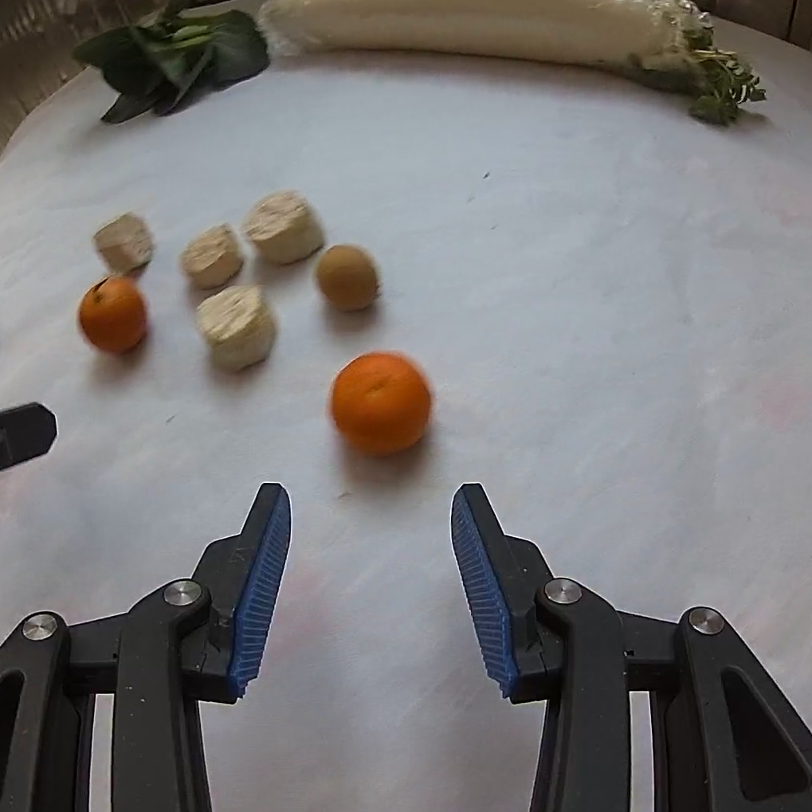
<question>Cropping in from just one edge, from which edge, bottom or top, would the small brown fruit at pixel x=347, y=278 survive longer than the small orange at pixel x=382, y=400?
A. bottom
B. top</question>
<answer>A. bottom</answer>
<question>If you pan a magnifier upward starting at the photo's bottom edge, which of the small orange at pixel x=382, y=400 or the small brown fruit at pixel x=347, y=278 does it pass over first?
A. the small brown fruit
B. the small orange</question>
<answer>B. the small orange</answer>
